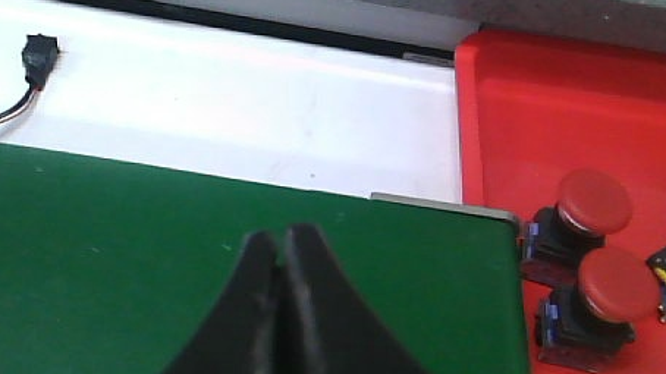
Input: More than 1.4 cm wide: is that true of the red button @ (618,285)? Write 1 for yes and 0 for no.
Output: 1
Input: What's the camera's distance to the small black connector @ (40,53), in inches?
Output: ~18.9 in
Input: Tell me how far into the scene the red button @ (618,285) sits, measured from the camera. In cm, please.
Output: ~33.3 cm
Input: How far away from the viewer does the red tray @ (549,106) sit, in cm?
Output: ~50.3 cm
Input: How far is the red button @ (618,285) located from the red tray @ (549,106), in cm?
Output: ~19.0 cm
